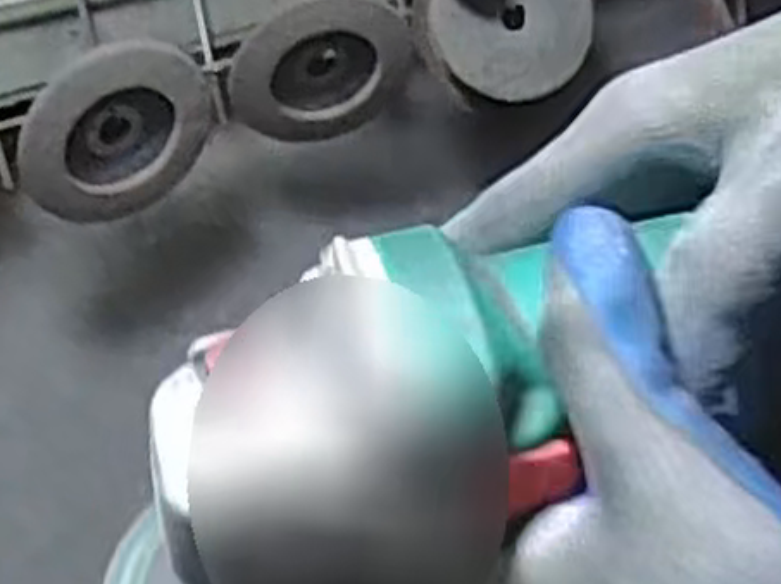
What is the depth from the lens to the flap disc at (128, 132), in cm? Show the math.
Edges: (20, 128), (215, 128)
Real size parallel to the image plane: about 9.2 cm
Size in pixels = 215 - 20 = 195 px
Focal length: about 1310 px
Depth = focal length * real size / size in pixels = 1310 * 9.2 / 195 = 61.8 cm
